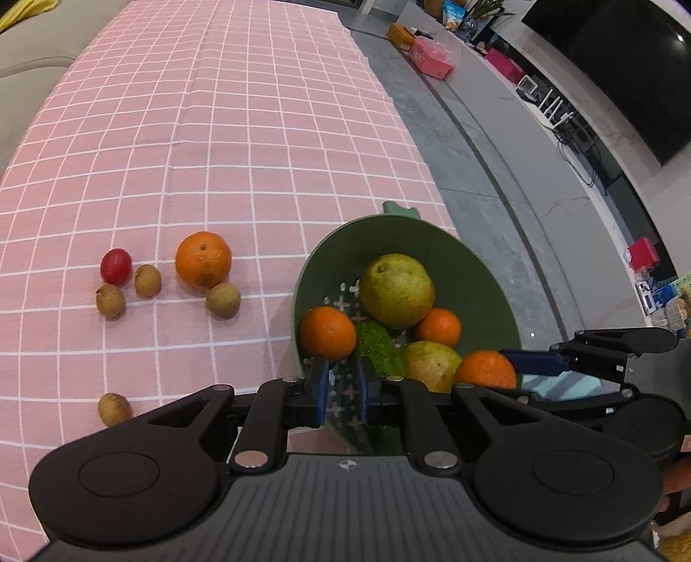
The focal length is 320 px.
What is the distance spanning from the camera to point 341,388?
0.238 metres

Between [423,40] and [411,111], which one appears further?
[423,40]

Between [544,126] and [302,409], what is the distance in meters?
1.710

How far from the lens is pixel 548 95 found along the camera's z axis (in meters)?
1.255

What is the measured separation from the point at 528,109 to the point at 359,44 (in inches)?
43.03

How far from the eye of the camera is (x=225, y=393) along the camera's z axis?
0.090 m

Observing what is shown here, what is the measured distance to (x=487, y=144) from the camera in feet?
4.842

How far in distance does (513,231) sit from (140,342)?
1.323 meters

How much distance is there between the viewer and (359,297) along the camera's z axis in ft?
0.892

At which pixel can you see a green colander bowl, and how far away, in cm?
[469,277], 27.6 cm

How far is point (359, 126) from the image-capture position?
43.0 cm

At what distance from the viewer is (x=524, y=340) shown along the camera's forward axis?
0.948m

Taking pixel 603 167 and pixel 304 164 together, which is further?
pixel 603 167

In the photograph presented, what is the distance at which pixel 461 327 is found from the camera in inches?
11.21

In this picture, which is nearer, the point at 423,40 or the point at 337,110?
the point at 337,110

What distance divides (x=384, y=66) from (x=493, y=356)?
1.858 metres

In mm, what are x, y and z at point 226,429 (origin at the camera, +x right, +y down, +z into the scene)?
(-35, 40, 83)

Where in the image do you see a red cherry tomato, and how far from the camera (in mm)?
(115, 266), 209 mm

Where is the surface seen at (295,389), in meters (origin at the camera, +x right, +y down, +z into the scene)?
(-0.018, 0.034, 0.106)
